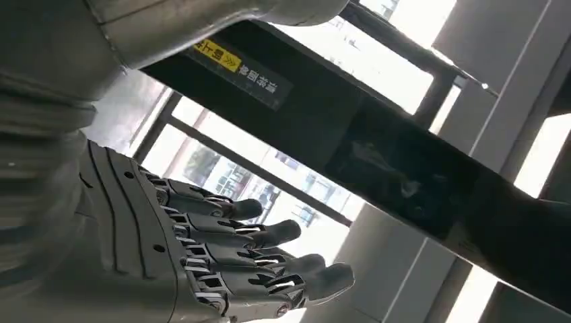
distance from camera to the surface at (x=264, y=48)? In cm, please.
44.2 centimetres
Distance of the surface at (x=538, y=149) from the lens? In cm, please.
177.9 centimetres
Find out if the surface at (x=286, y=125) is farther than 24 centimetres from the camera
yes
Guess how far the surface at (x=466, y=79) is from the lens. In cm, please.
300.6 centimetres
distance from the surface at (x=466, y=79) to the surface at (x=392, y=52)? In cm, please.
80.9 centimetres
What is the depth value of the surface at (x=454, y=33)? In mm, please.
3023 millimetres
